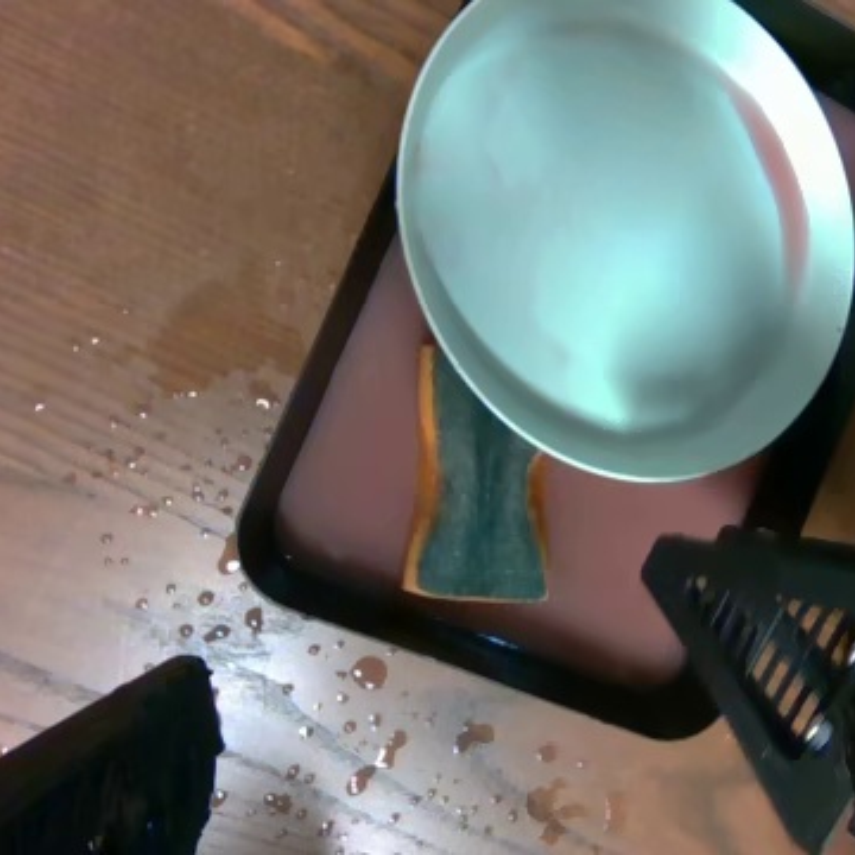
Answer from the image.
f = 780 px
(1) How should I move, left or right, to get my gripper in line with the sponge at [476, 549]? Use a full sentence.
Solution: Compared with the jaws, the sponge at [476, 549] is off to the left.
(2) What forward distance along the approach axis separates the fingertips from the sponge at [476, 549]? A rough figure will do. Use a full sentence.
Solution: The remaining forward travel before the fingers are even with the sponge at [476, 549] is 0.16 m.
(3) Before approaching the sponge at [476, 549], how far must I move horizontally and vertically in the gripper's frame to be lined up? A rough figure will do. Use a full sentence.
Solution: To line the gripper up with the sponge at [476, 549] in its own frame, it should move 0.02 m to the left and 0.09 m down.
